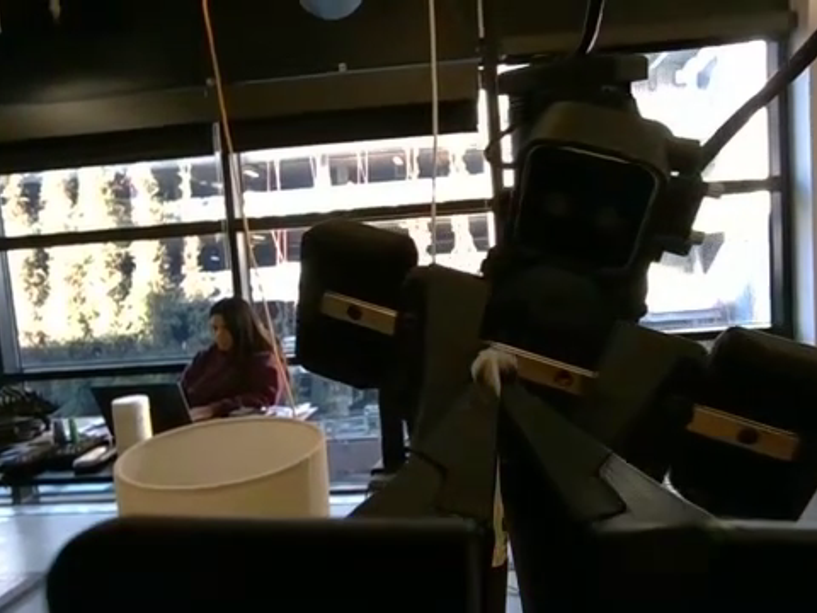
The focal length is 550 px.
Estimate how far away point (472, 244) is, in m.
3.256
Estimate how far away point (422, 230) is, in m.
3.267
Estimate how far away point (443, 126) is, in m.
3.101
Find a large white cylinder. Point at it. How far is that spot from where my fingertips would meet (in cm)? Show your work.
Where the fingertips would meet: at (491, 408), depth ≈ 11.0 cm
Large white cylinder: at (228, 460), depth ≈ 45.9 cm
Ahead = object depth - fingertip depth = 45.9 - 11.0 = 34.9 cm
Right of the fingertips ≈ -18.7 cm
Down from the fingertips ≈ 10.5 cm
Distance = √(ahead² + right² + down²) = √(34.9² + (-18.7)² + 10.5²) = 41.0 cm
